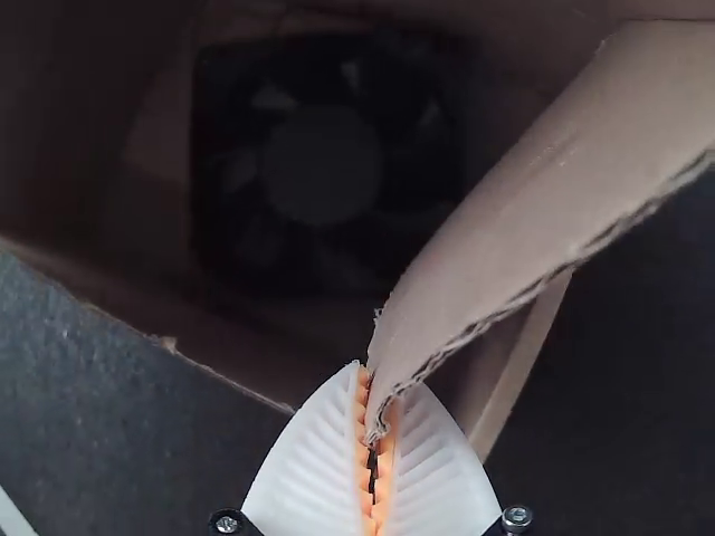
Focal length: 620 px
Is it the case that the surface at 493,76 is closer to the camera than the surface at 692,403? nope
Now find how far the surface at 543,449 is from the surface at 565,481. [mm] 16 millimeters
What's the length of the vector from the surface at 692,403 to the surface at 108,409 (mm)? 260 millimeters
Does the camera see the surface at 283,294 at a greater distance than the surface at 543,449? yep
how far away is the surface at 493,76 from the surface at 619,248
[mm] 86 millimeters
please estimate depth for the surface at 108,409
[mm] 272 millimeters
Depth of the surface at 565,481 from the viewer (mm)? 207 millimeters
